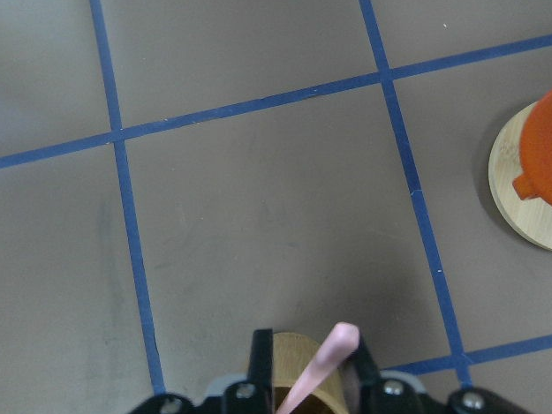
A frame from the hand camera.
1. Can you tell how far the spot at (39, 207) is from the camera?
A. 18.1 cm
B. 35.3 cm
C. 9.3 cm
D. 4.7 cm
B
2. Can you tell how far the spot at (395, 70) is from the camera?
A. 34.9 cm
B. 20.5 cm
A
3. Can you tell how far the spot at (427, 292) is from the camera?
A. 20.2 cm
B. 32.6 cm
B
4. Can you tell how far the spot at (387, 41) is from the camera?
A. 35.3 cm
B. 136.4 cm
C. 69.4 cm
A
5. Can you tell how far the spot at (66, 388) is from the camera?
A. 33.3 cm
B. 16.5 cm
A
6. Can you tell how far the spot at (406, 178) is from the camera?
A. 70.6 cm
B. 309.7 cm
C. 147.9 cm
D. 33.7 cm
D
